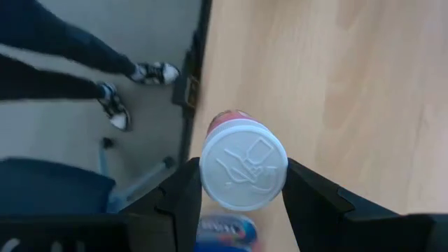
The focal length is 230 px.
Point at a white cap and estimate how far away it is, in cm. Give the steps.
Position in the image: (243, 164)
Opposite edges: (199, 164), (287, 164)
Size in the image = 287 - 199 = 88 px
Physical size ~ 3.7 cm
Depth = focal length * physical size / size in the image = 230 * 3.7 / 88 = 9.7 cm
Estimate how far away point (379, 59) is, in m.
0.20
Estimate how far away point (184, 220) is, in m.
0.07
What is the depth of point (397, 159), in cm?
19.7
